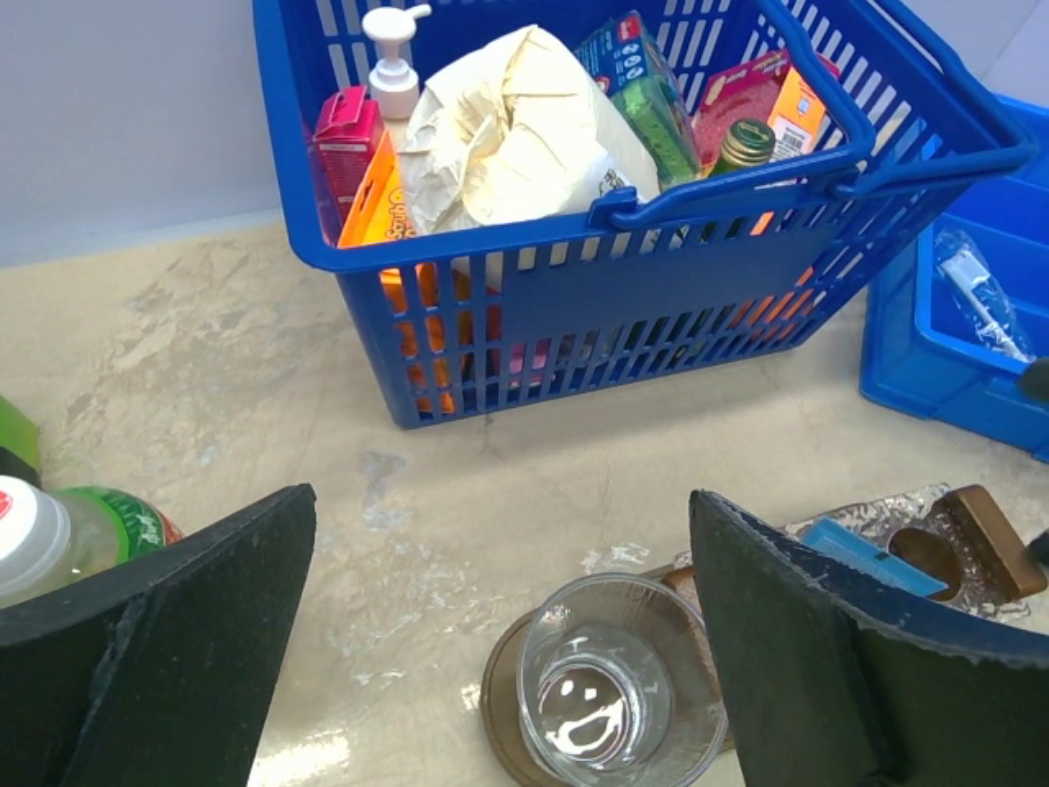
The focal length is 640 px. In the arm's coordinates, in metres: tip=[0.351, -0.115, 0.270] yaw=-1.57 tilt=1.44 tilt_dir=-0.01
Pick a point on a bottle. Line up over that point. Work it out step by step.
Bottle: at (63, 536)
Where the gripper would land: (484, 685)
Error right in the image ≈ -0.124 m
Error up in the image ≈ 0.006 m
Image right, in the arm's axes = (cos(yaw), sin(yaw)) = (cos(-1.57), sin(-1.57)) = (0.001, -1.000)
Image up, in the arm's axes = (-sin(yaw), cos(yaw)) = (1.000, 0.001)
Move = error right × image right + error up × image up = -0.124 × (0.001, -1.000) + 0.006 × (1.000, 0.001) = (0.006, 0.124) m
Target = tip + move = (0.351, -0.115) + (0.006, 0.124) = (0.357, 0.009) m
Length of the move = √(0.006² + 0.124²) = 0.124 m
Lined up already (within 0.02 m)? 0.124 ≥ 0.02, so no
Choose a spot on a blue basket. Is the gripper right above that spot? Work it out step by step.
Blue basket: at (617, 294)
Where the gripper would land: (484, 685)
Error right in the image ≈ 0.064 m
Error up in the image ≈ 0.185 m
Image right, in the arm's axes = (cos(yaw), sin(yaw)) = (cos(-1.57), sin(-1.57)) = (0.001, -1.000)
Image up, in the arm's axes = (-sin(yaw), cos(yaw)) = (1.000, 0.001)
Move = error right × image right + error up × image up = 0.064 × (0.001, -1.000) + 0.185 × (1.000, 0.001) = (0.185, -0.064) m
Target = tip + move = (0.351, -0.115) + (0.185, -0.064) = (0.536, -0.179) m
Length of the move = √(0.185² + (-0.064)²) = 0.196 m
Lined up (within 0.02 m)? 0.196 ≥ 0.02, so no
